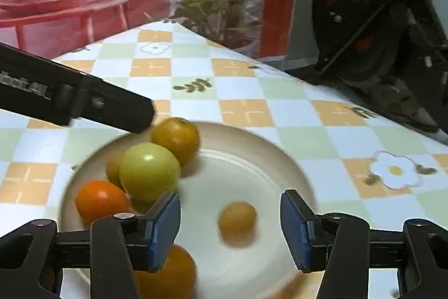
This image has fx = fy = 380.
Would the test x > width / 2 evaluate to true for the yellow-green fruit located at (149, 172)?
no
If you stood behind the camera looking the way it points, which hand would be on the side of the yellow-green fruit located at (149, 172): right or left?
left
Is the redder orange located at (102, 201) closer to the image's right edge than to its left edge?
no
If the image is revealed gradually from the bottom up, which of the yellow-green fruit located at (149, 172) or the small brownish fruit located at (238, 222) appears last?
the yellow-green fruit
